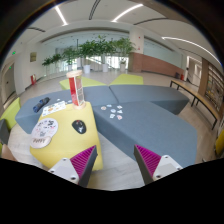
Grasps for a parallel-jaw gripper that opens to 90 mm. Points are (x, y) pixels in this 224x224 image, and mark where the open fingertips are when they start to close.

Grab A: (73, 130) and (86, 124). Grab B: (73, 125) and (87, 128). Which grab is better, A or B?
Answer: A

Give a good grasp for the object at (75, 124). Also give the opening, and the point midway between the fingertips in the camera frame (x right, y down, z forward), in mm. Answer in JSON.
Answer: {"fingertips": [[73, 130], [86, 123]], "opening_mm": 80, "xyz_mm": [-163, 77, 420]}

